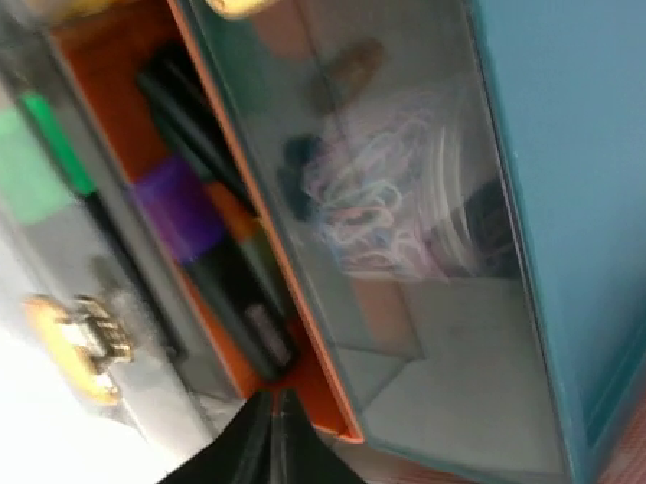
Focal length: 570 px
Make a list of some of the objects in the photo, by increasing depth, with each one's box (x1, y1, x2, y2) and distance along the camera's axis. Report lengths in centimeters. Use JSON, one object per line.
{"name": "white string bundle", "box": [303, 86, 482, 281], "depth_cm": 13.9}
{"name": "black marker", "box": [134, 156, 297, 382], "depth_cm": 21.4}

